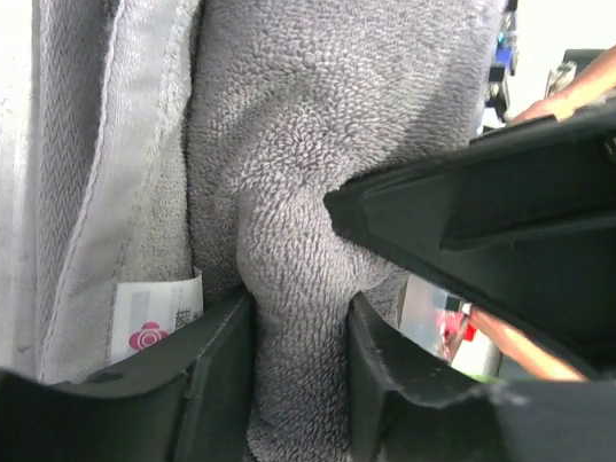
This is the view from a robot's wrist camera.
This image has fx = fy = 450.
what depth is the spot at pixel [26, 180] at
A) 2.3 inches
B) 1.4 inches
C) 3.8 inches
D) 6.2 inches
C)
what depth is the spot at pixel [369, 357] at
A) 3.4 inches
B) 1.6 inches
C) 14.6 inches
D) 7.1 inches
A)
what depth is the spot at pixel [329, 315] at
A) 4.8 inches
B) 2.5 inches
A)
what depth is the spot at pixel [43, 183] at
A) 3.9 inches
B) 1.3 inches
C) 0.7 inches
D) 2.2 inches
A)
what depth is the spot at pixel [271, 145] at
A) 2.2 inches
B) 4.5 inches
B)
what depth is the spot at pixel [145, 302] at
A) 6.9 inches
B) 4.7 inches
B)
